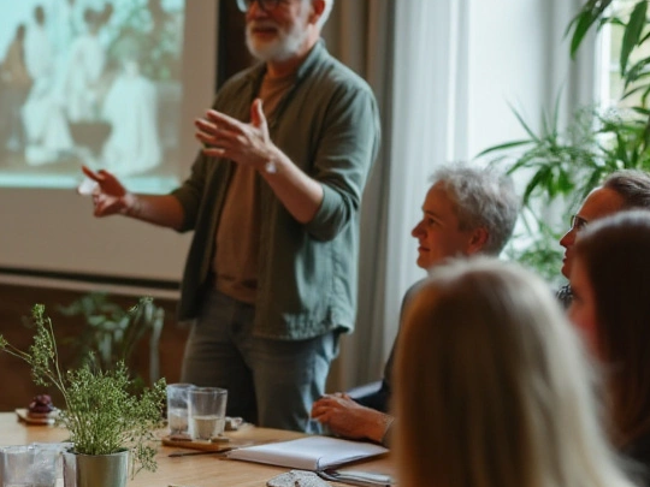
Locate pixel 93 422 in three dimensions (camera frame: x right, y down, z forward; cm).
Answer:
(-35, 27, 214)

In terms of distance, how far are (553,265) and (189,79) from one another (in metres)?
1.60

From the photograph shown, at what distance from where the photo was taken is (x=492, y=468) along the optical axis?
126cm

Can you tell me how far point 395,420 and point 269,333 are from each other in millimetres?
2222

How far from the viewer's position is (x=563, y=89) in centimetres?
466

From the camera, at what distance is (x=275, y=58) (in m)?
3.74

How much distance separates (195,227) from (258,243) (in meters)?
0.25

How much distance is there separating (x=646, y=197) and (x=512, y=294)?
1367 mm

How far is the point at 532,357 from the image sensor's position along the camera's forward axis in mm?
1273

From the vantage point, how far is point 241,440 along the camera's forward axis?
2781mm

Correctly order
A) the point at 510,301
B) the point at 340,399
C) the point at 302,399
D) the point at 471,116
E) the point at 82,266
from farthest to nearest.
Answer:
the point at 82,266 → the point at 471,116 → the point at 302,399 → the point at 340,399 → the point at 510,301

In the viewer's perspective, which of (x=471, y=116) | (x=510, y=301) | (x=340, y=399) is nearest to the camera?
(x=510, y=301)

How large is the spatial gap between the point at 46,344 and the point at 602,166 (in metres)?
1.91

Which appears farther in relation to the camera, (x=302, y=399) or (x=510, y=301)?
(x=302, y=399)

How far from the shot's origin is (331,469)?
252 cm

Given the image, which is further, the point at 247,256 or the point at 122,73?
the point at 122,73

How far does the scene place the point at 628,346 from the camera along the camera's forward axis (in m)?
1.67

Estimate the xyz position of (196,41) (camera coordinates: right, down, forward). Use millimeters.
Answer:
(-441, -697, 4926)

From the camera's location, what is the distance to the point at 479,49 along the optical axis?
4.48 m

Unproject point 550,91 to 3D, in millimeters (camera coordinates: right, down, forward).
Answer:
(713, -482, 4682)

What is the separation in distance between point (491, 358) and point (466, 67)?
3.21m

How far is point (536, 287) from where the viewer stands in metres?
1.32

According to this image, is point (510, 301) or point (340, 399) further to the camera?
point (340, 399)
